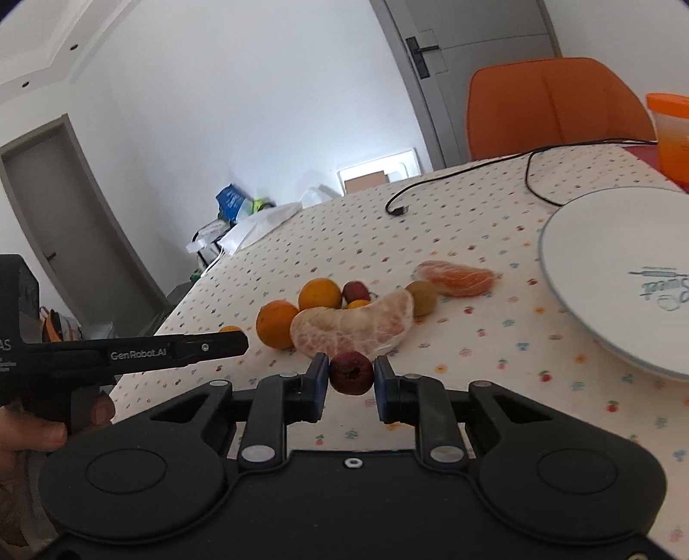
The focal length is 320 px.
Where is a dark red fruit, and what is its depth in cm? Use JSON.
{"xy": [351, 373], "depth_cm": 12.0}
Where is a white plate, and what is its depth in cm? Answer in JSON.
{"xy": [612, 276], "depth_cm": 17.8}
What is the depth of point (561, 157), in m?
0.389
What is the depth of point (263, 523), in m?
0.038
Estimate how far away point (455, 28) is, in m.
1.160
